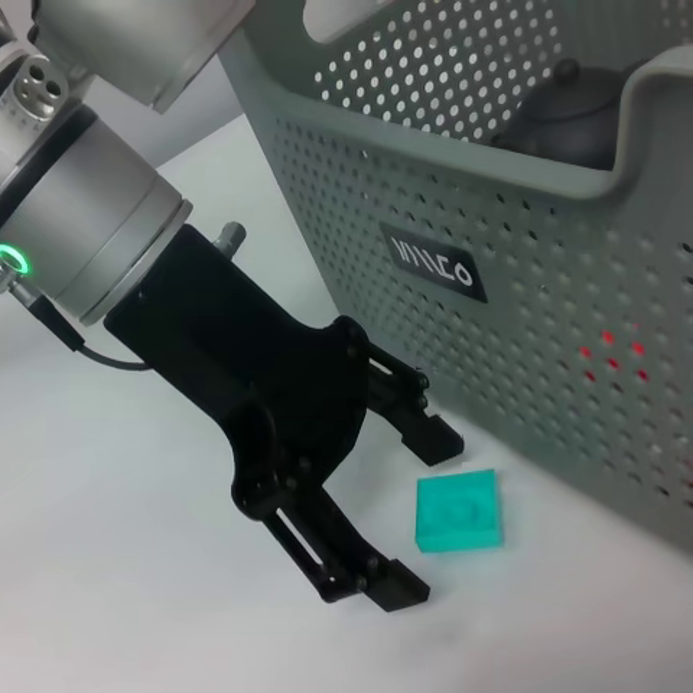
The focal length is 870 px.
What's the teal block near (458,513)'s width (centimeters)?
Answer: ~3.2 centimetres
